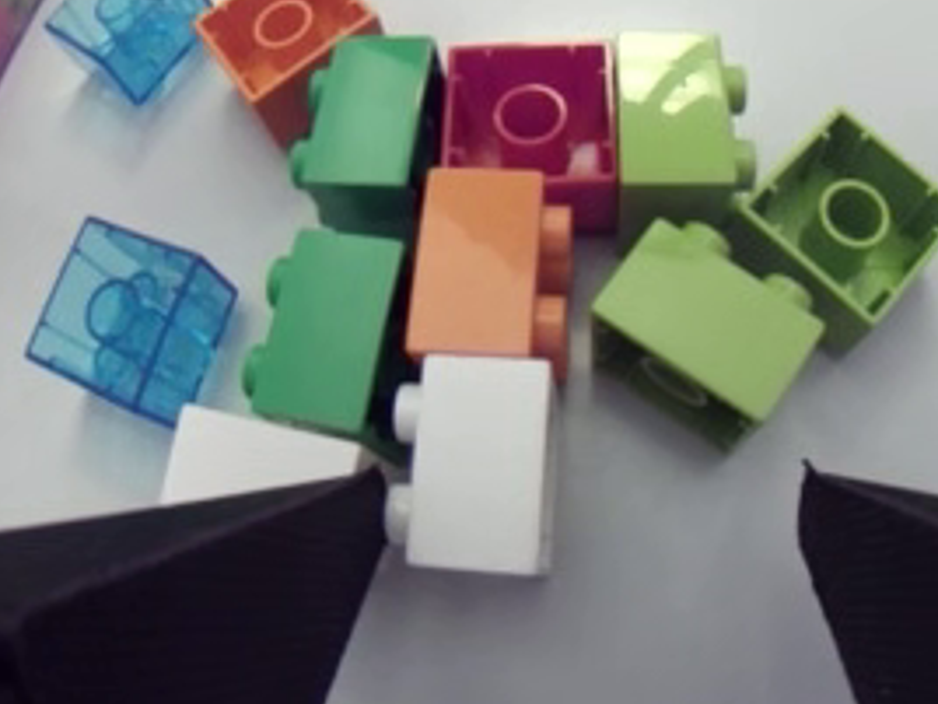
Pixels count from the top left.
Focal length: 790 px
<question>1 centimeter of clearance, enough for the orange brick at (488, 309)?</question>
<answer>Nope.</answer>
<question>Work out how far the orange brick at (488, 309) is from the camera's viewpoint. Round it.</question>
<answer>12 centimeters.</answer>
